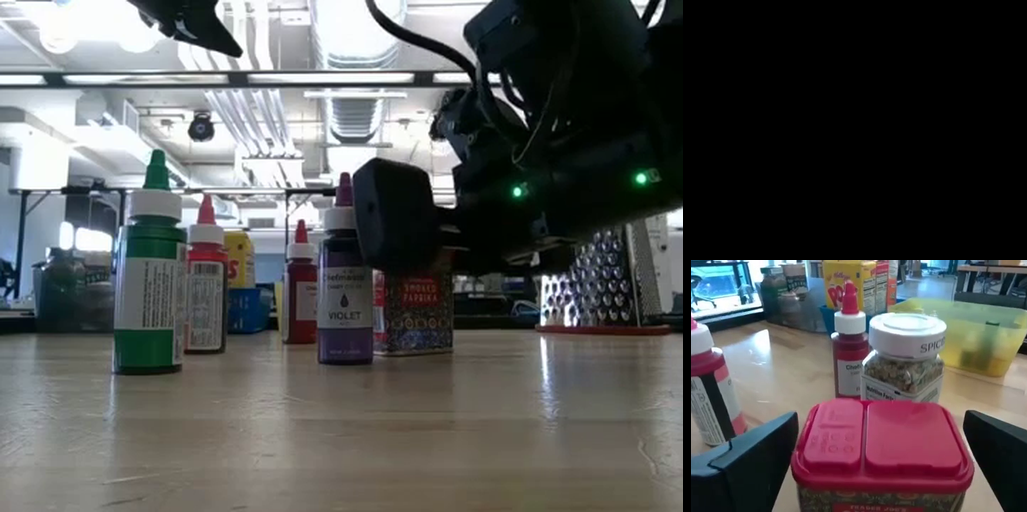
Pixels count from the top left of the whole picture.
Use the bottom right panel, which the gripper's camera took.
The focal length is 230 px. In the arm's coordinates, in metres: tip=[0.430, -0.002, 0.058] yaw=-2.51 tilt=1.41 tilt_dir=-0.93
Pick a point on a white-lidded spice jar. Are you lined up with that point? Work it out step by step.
White-lidded spice jar: at (903, 355)
Going straight down, the gripper lands at: (887, 425)
Offset right in the picture ≈ 0.010 m
Offset up in the picture ≈ 0.027 m
Picture right, in the arm's axes = (cos(yaw), sin(yaw)) = (cos(-2.51), sin(-2.51)) = (-0.807, -0.590)
Picture up, in the arm's axes = (-sin(yaw), cos(yaw)) = (0.590, -0.807)
Move = offset right · picture right + offset up · picture up = 0.010 · (-0.807, -0.590) + 0.027 · (0.590, -0.807) = (0.008, -0.028) m
Goal = tip + move = (0.430, -0.002) + (0.008, -0.028) = (0.438, -0.030) m
Length of the move = √(0.008² + (-0.028)²) = 0.029 m
Lined up (within 0.02 m)? 0.029 ≥ 0.02, so no
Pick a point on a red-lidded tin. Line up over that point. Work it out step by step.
Red-lidded tin: at (882, 453)
Going straight down, the gripper lands at: (887, 425)
Offset right in the picture ≈ -0.004 m
Offset up in the picture ≈ -0.026 m
Picture right, in the arm's axes = (cos(yaw), sin(yaw)) = (cos(-2.51), sin(-2.51)) = (-0.807, -0.590)
Picture up, in the arm's axes = (-sin(yaw), cos(yaw)) = (0.590, -0.807)
Move = offset right · picture right + offset up · picture up = -0.004 · (-0.807, -0.590) + (-0.026) · (0.590, -0.807) = (-0.012, 0.023) m
Goal = tip + move = (0.430, -0.002) + (-0.012, 0.023) = (0.418, 0.021) m
Length of the move = √((-0.012)² + 0.023²) = 0.026 m
Lined up before moving (within 0.02 m)? 0.026 ≥ 0.02, so no
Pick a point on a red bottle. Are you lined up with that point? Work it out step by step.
Red bottle: at (849, 347)
Going straight down, the gripper lands at: (887, 425)
Offset right in the picture ≈ -0.025 m
Offset up in the picture ≈ 0.108 m
Picture right, in the arm's axes = (cos(yaw), sin(yaw)) = (cos(-2.51), sin(-2.51)) = (-0.807, -0.590)
Picture up, in the arm's axes = (-sin(yaw), cos(yaw)) = (0.590, -0.807)
Move = offset right · picture right + offset up · picture up = -0.025 · (-0.807, -0.590) + 0.108 · (0.590, -0.807) = (0.084, -0.072) m
Goal = tip + move = (0.430, -0.002) + (0.084, -0.072) = (0.514, -0.074) m
Length of the move = √(0.084² + (-0.072)²) = 0.111 m
Lined up (within 0.02 m)? 0.111 ≥ 0.02, so no
